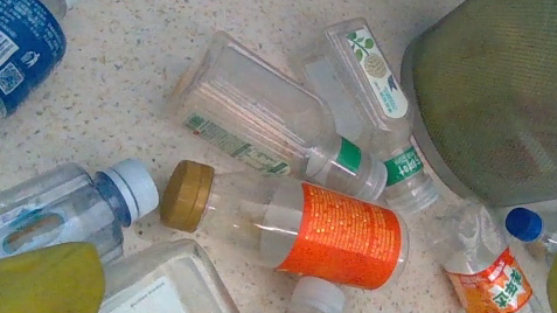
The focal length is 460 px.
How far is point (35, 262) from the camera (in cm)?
8.0
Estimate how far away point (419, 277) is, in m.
0.38
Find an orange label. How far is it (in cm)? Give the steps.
Location: (347, 244)
Edge pixels: (333, 280), (357, 199)
Apparent size = sqrt((357 - 333)**2 + (280 - 199)**2) = 84 px
Real size ~ 5.2 cm
Depth = focal length * real size / apparent size = 460 * 5.2 / 84 = 28.5 cm
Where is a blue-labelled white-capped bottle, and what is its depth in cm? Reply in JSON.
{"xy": [5, 40], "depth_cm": 20.9}
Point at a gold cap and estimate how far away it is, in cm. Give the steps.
Location: (189, 186)
Edge pixels: (176, 227), (195, 162)
Apparent size = sqrt((195 - 176)**2 + (227 - 162)**2) = 68 px
Real size ~ 3.7 cm
Depth = focal length * real size / apparent size = 460 * 3.7 / 68 = 25.0 cm
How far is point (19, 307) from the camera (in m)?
0.07
